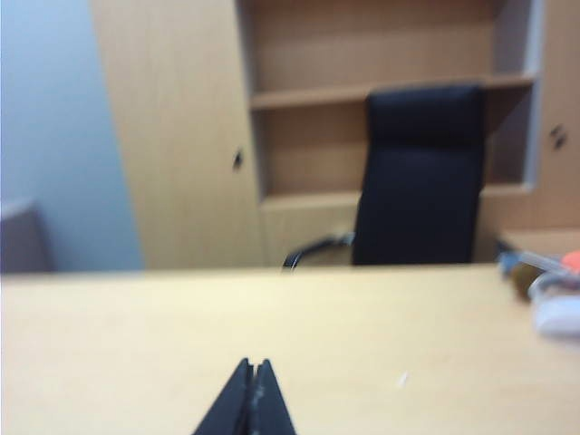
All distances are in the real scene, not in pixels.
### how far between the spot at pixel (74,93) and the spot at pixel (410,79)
1.66 m

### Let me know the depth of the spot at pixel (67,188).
2.28 m

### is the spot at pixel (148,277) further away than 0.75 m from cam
Yes

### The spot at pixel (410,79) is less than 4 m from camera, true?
Yes

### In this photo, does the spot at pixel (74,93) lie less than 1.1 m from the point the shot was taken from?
No

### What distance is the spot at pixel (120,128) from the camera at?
1.62 m

